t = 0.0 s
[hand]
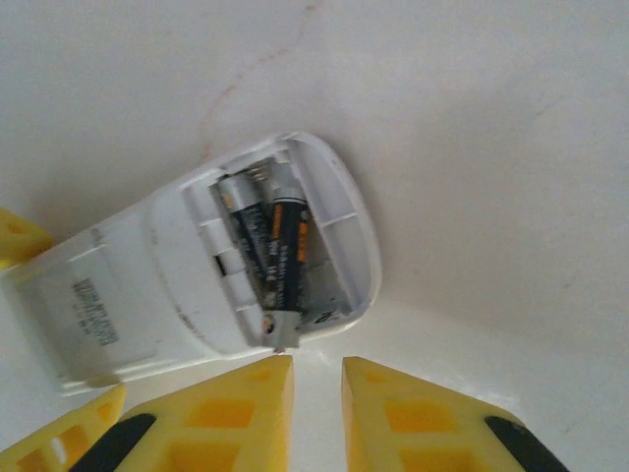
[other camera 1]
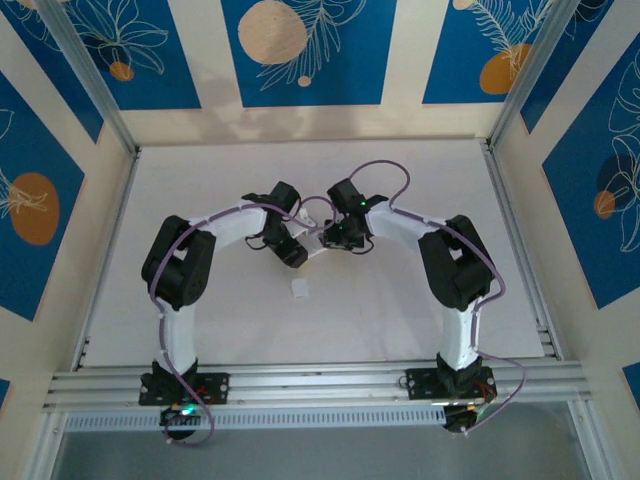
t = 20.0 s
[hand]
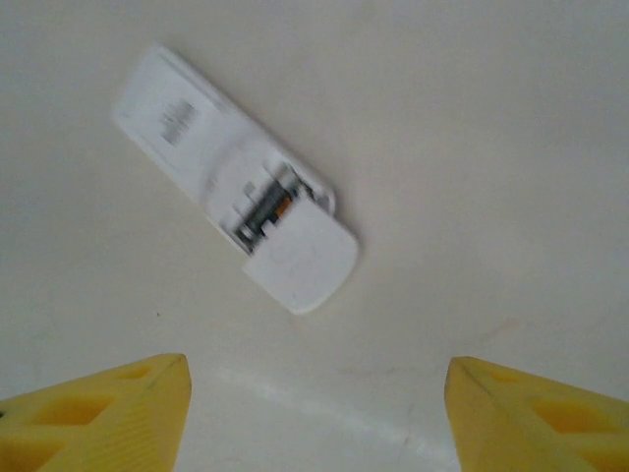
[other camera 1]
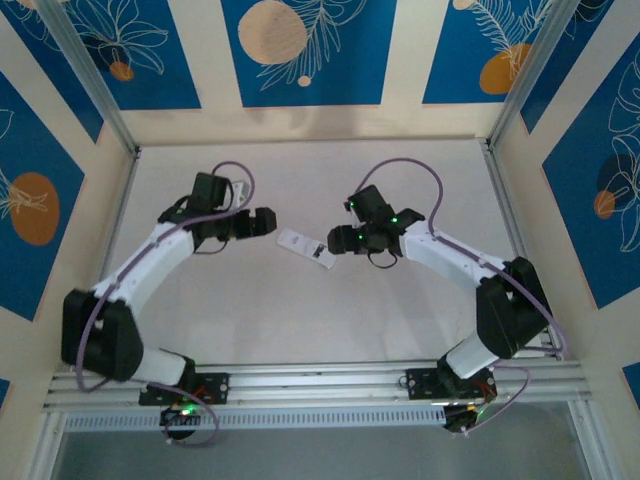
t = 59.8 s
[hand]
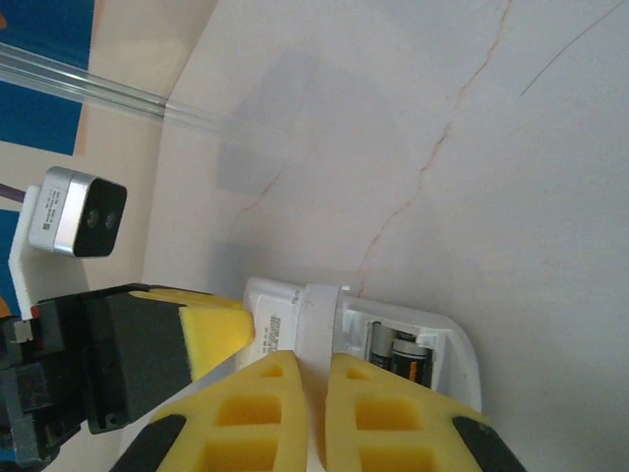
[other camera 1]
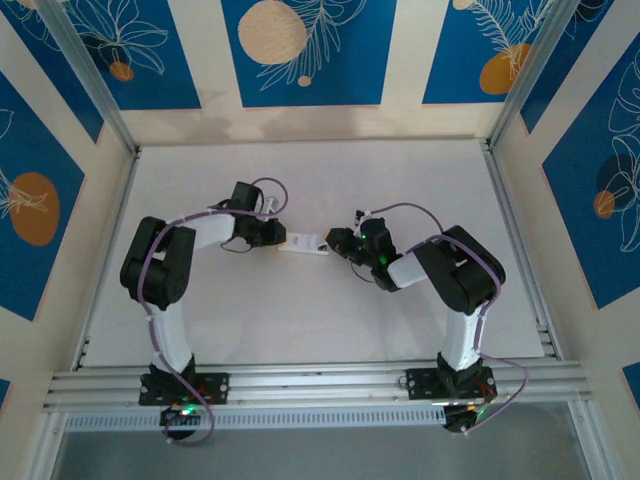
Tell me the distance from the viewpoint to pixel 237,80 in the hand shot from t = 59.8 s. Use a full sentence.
Pixel 237,80 in the hand shot from t = 59.8 s appears at a camera distance of 0.345 m.
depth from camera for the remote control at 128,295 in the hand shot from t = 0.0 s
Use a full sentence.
The camera depth at the remote control at 128,295 in the hand shot from t = 0.0 s is 0.124 m.
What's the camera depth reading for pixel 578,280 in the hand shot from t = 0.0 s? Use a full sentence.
The camera depth at pixel 578,280 in the hand shot from t = 0.0 s is 0.094 m.
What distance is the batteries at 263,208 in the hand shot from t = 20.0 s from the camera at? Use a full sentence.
Measured from the camera, the batteries at 263,208 in the hand shot from t = 20.0 s is 0.194 m away.
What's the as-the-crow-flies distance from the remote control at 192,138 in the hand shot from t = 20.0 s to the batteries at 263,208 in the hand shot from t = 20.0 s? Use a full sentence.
The distance separating the remote control at 192,138 in the hand shot from t = 20.0 s and the batteries at 263,208 in the hand shot from t = 20.0 s is roughly 0.057 m.
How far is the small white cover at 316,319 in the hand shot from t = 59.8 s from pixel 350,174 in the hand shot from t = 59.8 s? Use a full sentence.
The distance separating the small white cover at 316,319 in the hand shot from t = 59.8 s and pixel 350,174 in the hand shot from t = 59.8 s is roughly 0.098 m.
